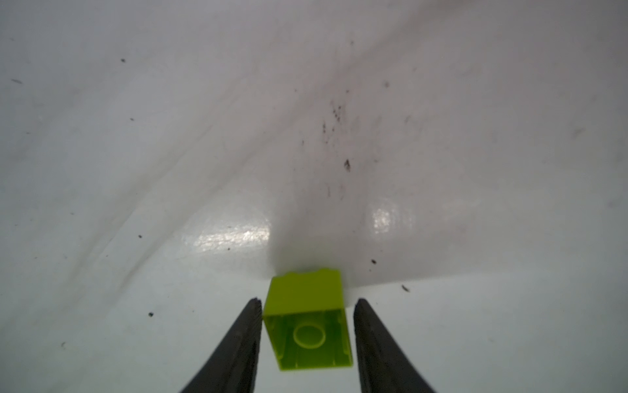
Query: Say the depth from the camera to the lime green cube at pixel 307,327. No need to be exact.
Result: 0.08 meters
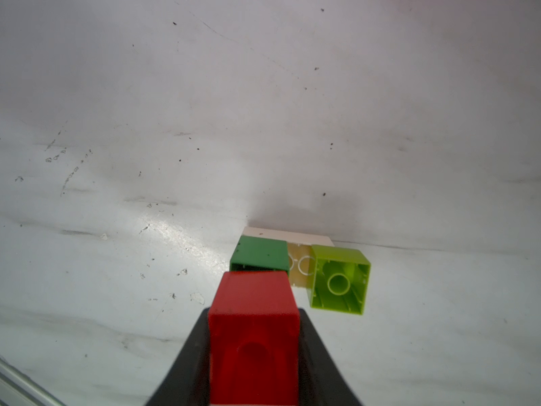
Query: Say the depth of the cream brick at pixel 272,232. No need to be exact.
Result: 0.17 meters
